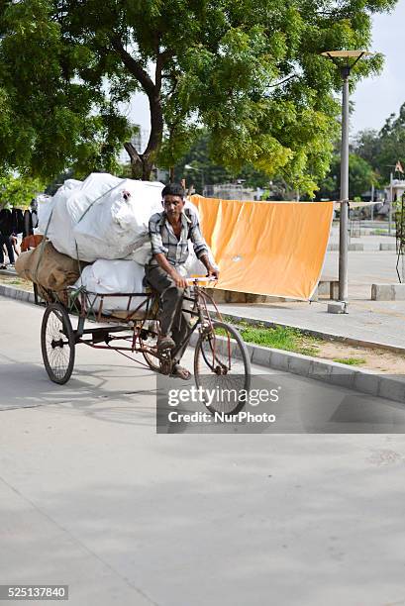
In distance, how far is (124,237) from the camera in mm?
7164

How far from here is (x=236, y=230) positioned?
14164mm

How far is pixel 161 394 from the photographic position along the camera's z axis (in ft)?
24.0

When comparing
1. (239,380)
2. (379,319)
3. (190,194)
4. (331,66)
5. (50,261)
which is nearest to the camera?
(239,380)

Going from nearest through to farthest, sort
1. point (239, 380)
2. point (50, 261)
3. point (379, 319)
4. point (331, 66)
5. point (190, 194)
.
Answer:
1. point (239, 380)
2. point (50, 261)
3. point (379, 319)
4. point (190, 194)
5. point (331, 66)

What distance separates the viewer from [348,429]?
6289 mm

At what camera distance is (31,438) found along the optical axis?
5980mm

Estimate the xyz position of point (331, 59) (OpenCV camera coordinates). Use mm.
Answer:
(2752, -5197, 18859)

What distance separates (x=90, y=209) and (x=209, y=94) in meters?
10.1

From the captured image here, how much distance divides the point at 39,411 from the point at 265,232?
753 centimetres

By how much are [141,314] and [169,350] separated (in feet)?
1.78

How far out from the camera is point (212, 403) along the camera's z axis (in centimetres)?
662

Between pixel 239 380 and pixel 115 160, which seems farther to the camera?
pixel 115 160

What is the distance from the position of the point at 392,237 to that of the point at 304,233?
39515mm

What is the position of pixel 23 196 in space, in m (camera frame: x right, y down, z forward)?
(-6.72, -3.99, 33.06)

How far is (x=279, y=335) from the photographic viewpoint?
9695mm

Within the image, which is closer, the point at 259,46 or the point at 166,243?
the point at 166,243

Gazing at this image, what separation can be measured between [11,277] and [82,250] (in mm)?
11586

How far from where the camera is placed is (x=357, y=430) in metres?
6.26

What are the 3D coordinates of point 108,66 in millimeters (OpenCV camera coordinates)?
(-2018, -5066, 18922)

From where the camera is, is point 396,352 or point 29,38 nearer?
point 396,352

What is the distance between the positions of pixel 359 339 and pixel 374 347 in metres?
0.41

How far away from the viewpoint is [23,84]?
59.2 feet
